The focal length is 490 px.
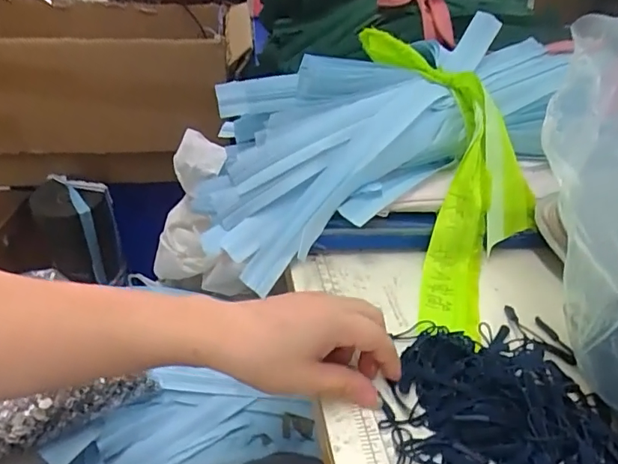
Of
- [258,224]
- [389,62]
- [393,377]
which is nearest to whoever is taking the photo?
[393,377]

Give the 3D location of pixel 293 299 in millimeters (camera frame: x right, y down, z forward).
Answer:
(-11, 49, 358)

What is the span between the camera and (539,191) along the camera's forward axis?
1.688 feet

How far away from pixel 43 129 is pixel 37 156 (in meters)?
0.057

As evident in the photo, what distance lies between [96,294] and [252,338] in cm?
11.5

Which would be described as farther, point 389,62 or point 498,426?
point 389,62

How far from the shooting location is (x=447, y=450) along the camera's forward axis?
34.0 centimetres

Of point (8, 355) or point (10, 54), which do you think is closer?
point (8, 355)

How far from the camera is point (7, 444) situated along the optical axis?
1.604ft

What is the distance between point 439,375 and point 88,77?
78.1cm

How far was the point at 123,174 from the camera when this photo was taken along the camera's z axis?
0.954 meters

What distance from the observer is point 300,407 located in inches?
25.01

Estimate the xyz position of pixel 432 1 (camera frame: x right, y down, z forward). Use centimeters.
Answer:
(16.3, -30.5, 64.7)

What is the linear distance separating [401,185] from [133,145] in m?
0.596

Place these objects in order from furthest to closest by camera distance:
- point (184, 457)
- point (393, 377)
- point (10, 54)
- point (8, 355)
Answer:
point (10, 54)
point (184, 457)
point (393, 377)
point (8, 355)

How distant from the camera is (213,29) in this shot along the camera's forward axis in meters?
1.087

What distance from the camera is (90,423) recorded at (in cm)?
54.9

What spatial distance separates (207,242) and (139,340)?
17.1cm

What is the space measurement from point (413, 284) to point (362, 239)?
0.067 meters

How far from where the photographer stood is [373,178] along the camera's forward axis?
1.613ft

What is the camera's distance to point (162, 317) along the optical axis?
335 millimetres

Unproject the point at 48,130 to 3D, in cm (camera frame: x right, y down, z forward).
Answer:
(-47.5, -18.4, 90.2)
